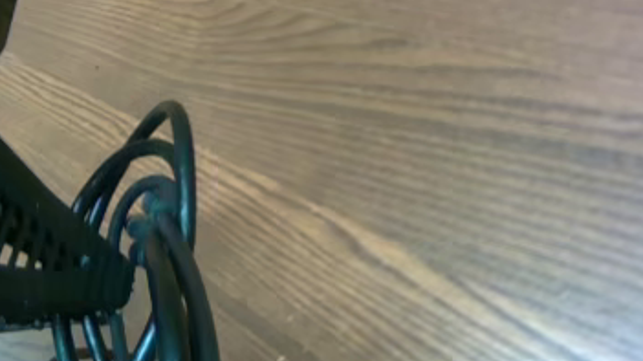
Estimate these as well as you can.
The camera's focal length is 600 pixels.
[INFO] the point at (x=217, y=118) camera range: 41.8 cm
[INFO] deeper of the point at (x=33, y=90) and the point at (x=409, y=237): the point at (x=33, y=90)
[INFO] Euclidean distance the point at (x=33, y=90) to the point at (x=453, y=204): 40.4 cm
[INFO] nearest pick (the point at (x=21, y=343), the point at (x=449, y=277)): the point at (x=449, y=277)
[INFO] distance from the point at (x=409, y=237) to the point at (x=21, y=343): 27.7 cm
